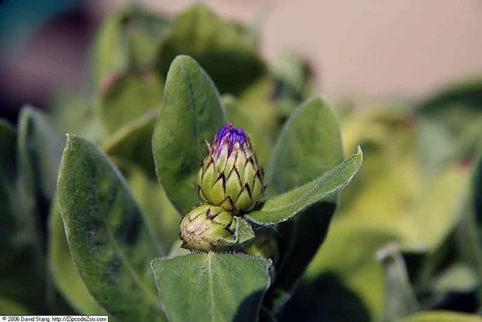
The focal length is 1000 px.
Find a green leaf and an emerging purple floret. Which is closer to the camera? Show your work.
Green leaf: pixel (299, 172), depth ≈ 27.4 cm
Emerging purple floret: pixel (229, 138), depth ≈ 24.6 cm
Comparison: 24.6 < 27.4
Closer to the camera: emerging purple floret
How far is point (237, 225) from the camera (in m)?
0.24
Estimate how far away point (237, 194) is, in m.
0.25
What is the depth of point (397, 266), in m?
0.31
